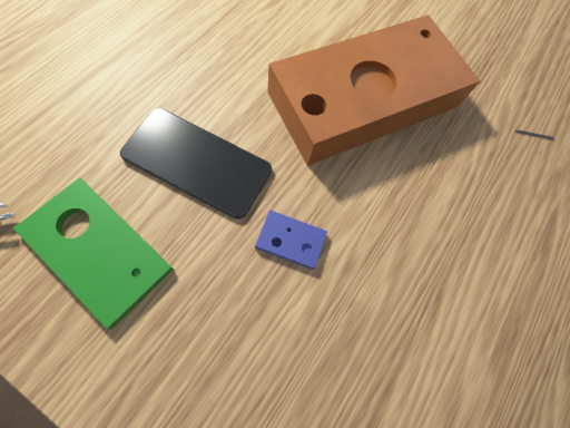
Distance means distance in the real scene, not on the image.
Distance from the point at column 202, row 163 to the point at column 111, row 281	14.4 centimeters
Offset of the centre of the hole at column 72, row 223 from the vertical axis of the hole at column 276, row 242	19.7 centimeters
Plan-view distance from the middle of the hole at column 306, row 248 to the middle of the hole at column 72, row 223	22.7 centimeters
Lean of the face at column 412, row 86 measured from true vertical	90°
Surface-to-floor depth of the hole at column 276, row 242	0.8 centimeters
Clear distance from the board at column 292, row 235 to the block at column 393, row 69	6.7 centimeters
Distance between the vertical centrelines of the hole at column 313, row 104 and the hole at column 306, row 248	14.5 centimeters
